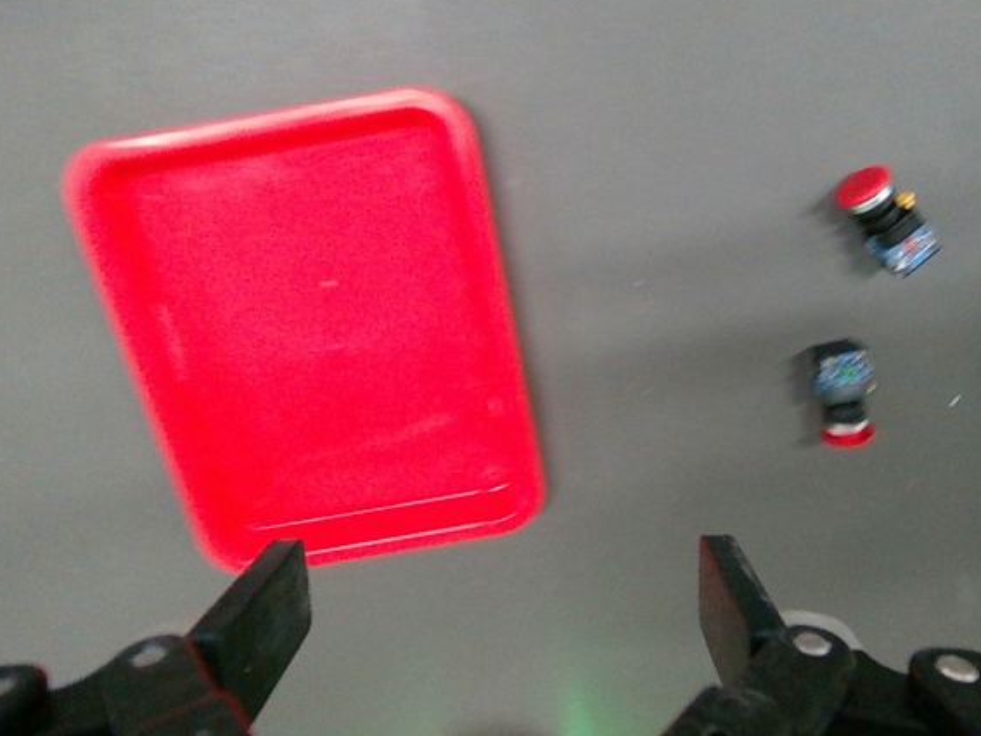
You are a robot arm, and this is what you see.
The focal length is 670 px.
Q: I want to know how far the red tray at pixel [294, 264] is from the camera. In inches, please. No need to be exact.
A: 19 inches
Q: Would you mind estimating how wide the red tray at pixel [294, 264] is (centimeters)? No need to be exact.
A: 27 centimeters
